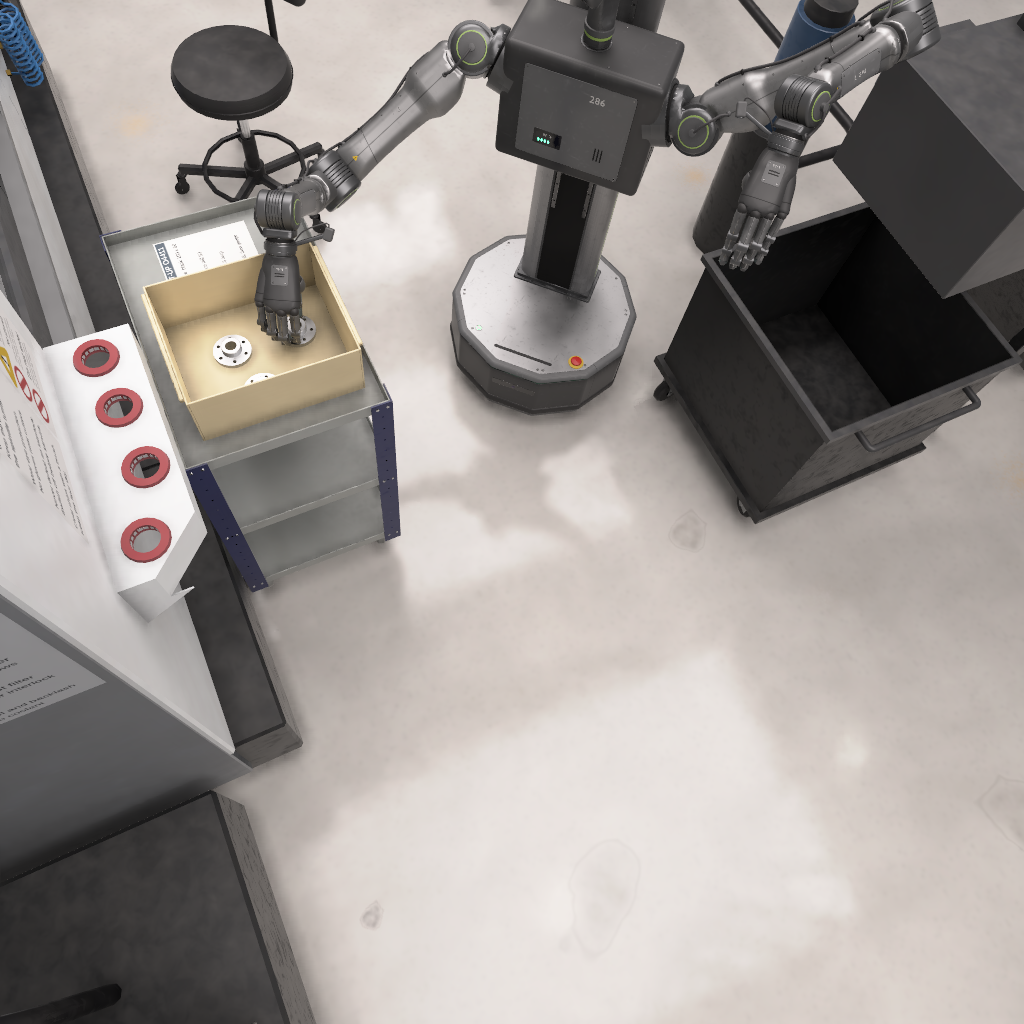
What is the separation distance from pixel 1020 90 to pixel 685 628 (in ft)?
5.076

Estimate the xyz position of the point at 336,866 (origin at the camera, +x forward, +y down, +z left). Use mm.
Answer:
(2132, 914, 453)

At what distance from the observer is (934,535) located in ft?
8.901

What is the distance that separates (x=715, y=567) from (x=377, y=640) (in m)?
1.063

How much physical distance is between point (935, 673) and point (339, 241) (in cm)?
244.9

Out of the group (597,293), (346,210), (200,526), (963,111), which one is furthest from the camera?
(346,210)

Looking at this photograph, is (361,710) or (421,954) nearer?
(421,954)

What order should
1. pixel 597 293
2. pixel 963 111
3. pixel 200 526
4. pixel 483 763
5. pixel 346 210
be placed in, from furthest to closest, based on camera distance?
1. pixel 346 210
2. pixel 597 293
3. pixel 483 763
4. pixel 963 111
5. pixel 200 526

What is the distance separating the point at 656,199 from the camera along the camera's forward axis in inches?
126.48

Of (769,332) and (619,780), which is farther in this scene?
(769,332)

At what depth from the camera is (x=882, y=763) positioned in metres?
2.383

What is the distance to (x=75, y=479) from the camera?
1328mm

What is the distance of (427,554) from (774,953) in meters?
1.432

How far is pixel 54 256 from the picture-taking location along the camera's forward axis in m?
2.069

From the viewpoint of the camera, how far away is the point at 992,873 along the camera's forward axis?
2286 millimetres

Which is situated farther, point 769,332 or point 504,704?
point 769,332

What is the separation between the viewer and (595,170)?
1947 millimetres

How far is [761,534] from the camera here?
8.700 feet

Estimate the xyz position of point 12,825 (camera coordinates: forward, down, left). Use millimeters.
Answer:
(1584, 601, 957)

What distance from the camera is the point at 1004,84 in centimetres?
172.4

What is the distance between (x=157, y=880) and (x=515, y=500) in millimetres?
1411

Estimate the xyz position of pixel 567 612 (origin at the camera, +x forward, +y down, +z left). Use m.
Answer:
(2.479, 0.301, -0.166)

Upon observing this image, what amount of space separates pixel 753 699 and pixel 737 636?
0.191 m
